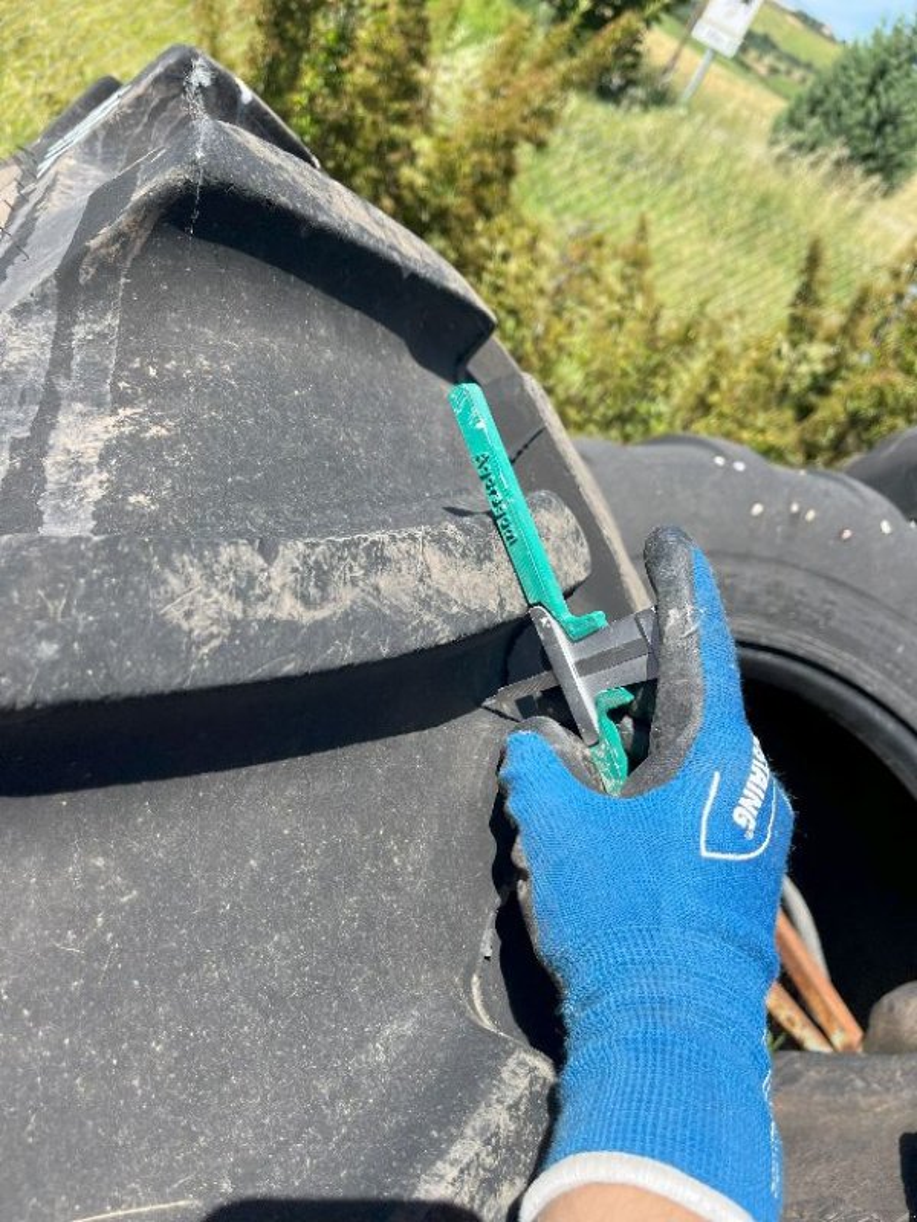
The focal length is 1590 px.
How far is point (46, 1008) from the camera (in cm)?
45.6
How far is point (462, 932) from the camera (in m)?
0.553
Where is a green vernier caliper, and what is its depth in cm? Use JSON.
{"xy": [557, 627], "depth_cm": 57.3}
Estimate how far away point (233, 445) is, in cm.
52.5
